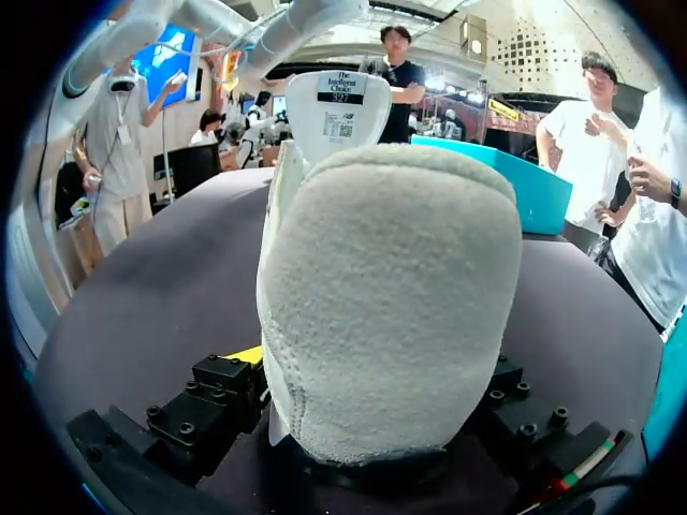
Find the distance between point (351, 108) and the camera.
Close to 13.8 cm.
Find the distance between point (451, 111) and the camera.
Close to 370.1 cm.
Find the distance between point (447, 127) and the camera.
Close to 383.2 cm.
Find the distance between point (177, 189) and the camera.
Close to 117.3 cm.
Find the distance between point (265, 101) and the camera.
Close to 227.0 cm.
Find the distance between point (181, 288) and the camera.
Close to 17.1 cm.
